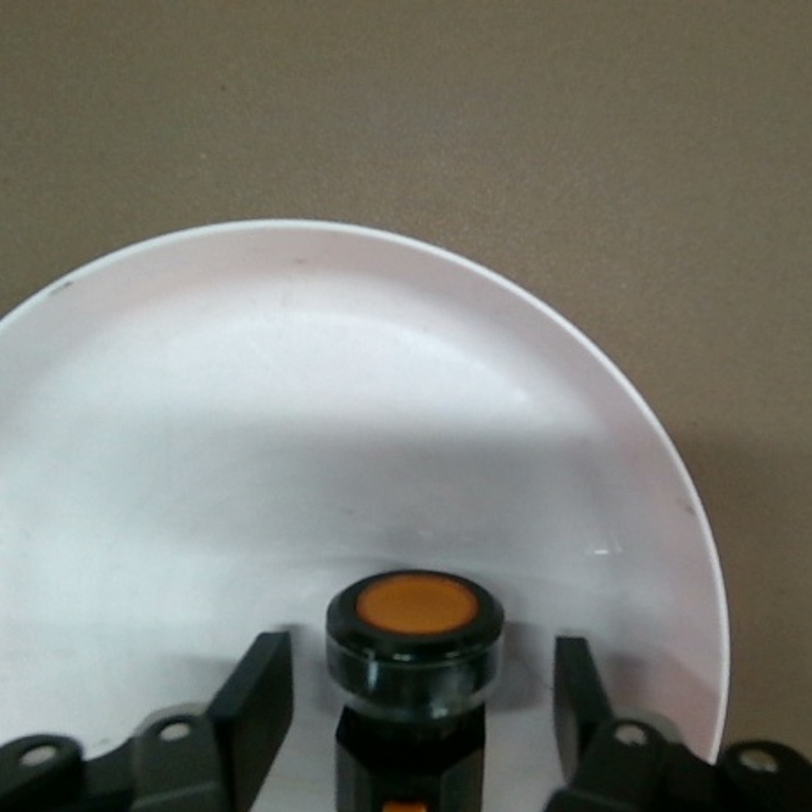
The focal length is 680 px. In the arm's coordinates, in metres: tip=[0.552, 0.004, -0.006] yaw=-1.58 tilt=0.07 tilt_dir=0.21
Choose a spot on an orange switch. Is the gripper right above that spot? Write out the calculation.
Orange switch: at (416, 641)
Going straight down, the gripper lands at: (426, 670)
Offset right in the picture ~ 0.001 m
Offset up in the picture ~ 0.021 m
Picture right, in the arm's axes = (cos(yaw), sin(yaw)) = (cos(-1.58), sin(-1.58)) = (-0.009, -1.000)
Picture up, in the arm's axes = (-sin(yaw), cos(yaw)) = (1.000, -0.009)
Move = offset right * picture right + offset up * picture up = 0.001 * (-0.009, -1.000) + 0.021 * (1.000, -0.009) = (0.021, -0.001) m
New position = tip + move = (0.552, 0.004) + (0.021, -0.001) = (0.573, 0.003) m
Distance to move = sqrt(0.021**2 + (-0.001)**2) = 0.021 m
Lined up (within 0.02 m)? 0.021 >= 0.02, so no
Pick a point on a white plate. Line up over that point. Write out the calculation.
White plate: at (258, 404)
Going straight down, the gripper lands at: (426, 670)
Offset right in the picture ~ -0.037 m
Offset up in the picture ~ 0.065 m
Picture right, in the arm's axes = (cos(yaw), sin(yaw)) = (cos(-1.58), sin(-1.58)) = (-0.009, -1.000)
Picture up, in the arm's axes = (-sin(yaw), cos(yaw)) = (1.000, -0.009)
Move = offset right * picture right + offset up * picture up = -0.037 * (-0.009, -1.000) + 0.065 * (1.000, -0.009) = (0.065, 0.036) m
New position = tip + move = (0.552, 0.004) + (0.065, 0.036) = (0.617, 0.040) m
Distance to move = sqrt(0.065**2 + 0.036**2) = 0.074 m
Already lined up (within 0.02 m)? 0.074 >= 0.02, so no
